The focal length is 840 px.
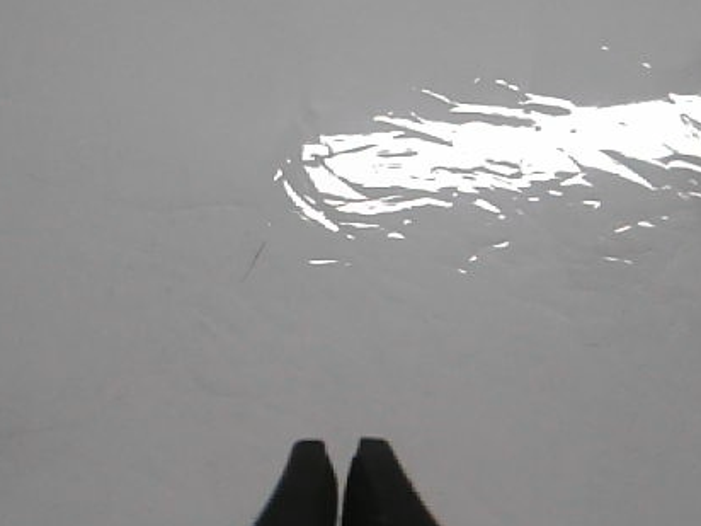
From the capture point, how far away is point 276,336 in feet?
0.941

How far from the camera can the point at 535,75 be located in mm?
331

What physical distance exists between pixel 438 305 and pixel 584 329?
5.1cm

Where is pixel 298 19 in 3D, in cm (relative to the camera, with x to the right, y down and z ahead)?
(-2.1, -9.8, 33.7)

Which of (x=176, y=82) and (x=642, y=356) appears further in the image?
(x=176, y=82)

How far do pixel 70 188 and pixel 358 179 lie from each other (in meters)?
0.105

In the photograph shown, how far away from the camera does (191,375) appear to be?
28.0cm

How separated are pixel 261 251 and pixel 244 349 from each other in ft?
0.121

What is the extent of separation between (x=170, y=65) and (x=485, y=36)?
0.125 meters

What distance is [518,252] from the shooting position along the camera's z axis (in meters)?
0.302

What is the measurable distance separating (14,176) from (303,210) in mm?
106

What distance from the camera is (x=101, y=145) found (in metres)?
0.312

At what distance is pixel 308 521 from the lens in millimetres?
89

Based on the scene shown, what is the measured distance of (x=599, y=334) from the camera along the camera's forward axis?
291 millimetres

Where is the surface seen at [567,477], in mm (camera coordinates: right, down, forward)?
(70, 69, 271)

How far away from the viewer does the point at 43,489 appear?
0.864ft

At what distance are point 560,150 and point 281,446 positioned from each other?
15.1 cm

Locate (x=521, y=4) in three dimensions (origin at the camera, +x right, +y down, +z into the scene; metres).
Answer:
(0.070, -0.105, 0.344)

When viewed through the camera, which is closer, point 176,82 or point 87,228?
point 87,228

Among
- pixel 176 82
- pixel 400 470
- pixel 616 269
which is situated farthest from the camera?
pixel 176 82

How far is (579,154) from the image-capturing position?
12.52 inches

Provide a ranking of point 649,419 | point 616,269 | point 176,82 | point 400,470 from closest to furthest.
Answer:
point 400,470 < point 649,419 < point 616,269 < point 176,82

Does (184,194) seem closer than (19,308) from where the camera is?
No
